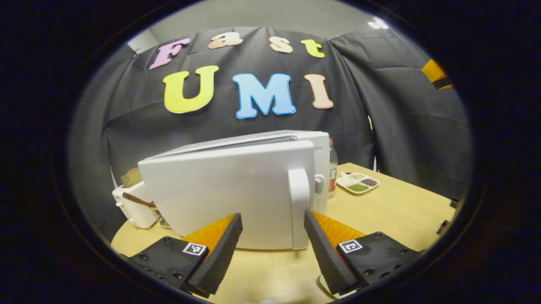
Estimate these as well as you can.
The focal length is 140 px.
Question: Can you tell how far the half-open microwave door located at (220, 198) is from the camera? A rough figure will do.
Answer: ~18 cm

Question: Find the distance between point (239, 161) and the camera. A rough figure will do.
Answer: ~16 cm

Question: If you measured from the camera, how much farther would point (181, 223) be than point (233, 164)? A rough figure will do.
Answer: ~6 cm

